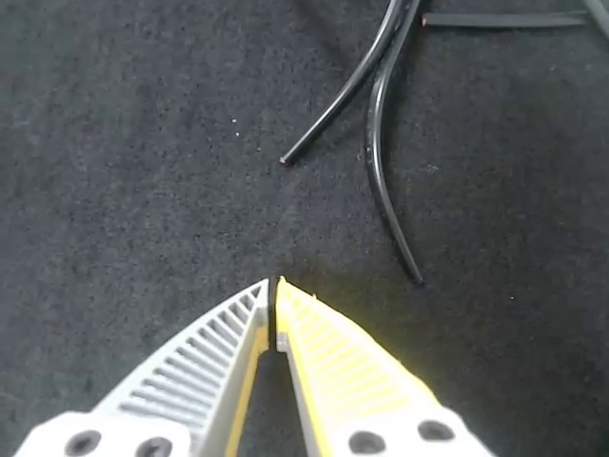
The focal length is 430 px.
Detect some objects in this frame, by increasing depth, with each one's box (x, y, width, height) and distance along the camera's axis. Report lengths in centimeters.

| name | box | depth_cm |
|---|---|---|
| black cable | [280, 0, 125, 166] | 13.9 |
| black cable | [365, 0, 58, 285] | 13.9 |
| black cable | [422, 10, 167, 20] | 14.5 |

